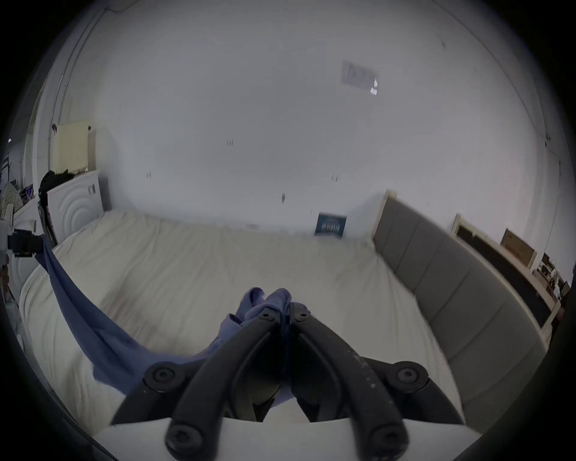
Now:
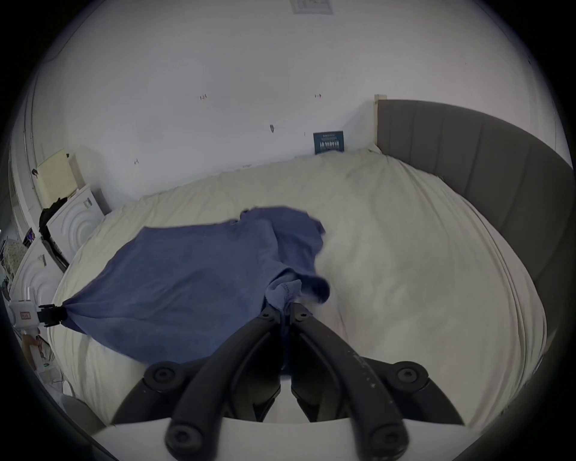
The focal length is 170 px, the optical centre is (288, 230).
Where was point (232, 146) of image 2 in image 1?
[242, 202]
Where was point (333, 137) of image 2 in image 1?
[336, 221]
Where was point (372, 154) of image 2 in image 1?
[366, 250]
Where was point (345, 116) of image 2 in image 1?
[353, 204]
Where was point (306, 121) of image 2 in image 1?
[316, 200]
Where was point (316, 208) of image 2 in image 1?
hidden
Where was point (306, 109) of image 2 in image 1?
[319, 190]
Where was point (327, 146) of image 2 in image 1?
[328, 228]
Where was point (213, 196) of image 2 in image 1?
[212, 257]
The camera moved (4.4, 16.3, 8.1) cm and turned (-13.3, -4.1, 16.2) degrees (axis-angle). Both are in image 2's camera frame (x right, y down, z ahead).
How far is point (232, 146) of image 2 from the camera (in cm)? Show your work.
Same point in image 1: (242, 202)
Lens distortion: too large to triangulate
Estimated depth ≈ 86.9 cm
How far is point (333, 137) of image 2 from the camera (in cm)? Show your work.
Same point in image 1: (336, 221)
Lens distortion: too large to triangulate
Estimated depth ≈ 86.6 cm
